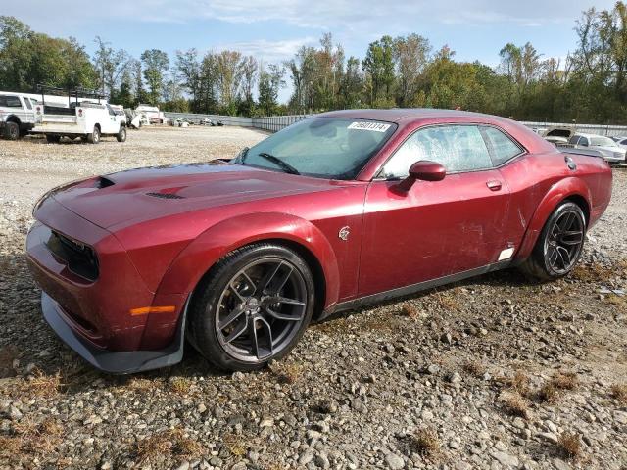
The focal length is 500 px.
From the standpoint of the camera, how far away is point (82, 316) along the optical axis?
8.12ft

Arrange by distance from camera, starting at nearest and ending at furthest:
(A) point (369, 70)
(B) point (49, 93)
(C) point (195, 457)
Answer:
(C) point (195, 457) < (B) point (49, 93) < (A) point (369, 70)

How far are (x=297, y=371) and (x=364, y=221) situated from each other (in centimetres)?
97

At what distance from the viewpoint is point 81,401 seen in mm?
2475

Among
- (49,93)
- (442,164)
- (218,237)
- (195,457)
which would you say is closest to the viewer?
(195,457)

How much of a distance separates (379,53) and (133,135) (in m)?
46.6

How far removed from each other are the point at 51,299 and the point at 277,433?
1.57 metres

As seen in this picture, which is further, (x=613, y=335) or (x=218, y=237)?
(x=613, y=335)

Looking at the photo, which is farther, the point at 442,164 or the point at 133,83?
the point at 133,83

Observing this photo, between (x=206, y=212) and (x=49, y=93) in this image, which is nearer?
(x=206, y=212)

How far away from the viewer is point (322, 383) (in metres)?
2.78

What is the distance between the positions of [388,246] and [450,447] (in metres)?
1.29

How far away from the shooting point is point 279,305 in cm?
292

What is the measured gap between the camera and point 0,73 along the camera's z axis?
76.1 meters

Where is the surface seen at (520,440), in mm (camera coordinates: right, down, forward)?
(983, 973, 2381)

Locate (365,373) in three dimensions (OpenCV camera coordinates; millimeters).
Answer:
(303, 803, 2906)

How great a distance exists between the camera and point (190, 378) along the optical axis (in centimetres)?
274

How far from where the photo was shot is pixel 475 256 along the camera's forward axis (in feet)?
12.4

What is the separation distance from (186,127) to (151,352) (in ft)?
175

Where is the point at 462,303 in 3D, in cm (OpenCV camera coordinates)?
(121, 55, 405)

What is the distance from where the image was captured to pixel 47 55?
76.4m

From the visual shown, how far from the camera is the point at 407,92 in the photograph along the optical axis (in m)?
65.1

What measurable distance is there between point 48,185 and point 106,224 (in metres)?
7.71
